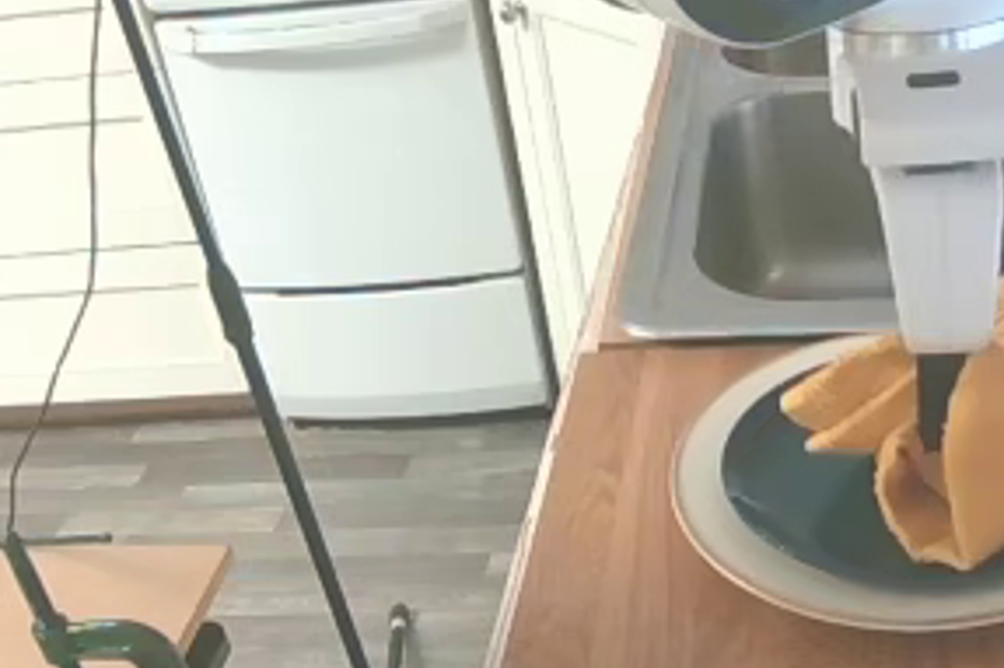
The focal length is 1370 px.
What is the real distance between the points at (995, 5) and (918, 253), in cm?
11.1
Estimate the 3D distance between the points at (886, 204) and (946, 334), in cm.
5.9
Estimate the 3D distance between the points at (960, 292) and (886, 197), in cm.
4.9
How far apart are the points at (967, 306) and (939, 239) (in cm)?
3.0
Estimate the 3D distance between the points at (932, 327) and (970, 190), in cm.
5.8
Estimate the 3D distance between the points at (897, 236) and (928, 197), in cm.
2.0
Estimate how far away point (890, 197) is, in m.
0.554
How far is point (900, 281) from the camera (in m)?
0.559
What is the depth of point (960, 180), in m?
0.552
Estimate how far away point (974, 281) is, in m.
0.555
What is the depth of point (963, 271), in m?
0.554
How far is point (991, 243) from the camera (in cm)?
54.9
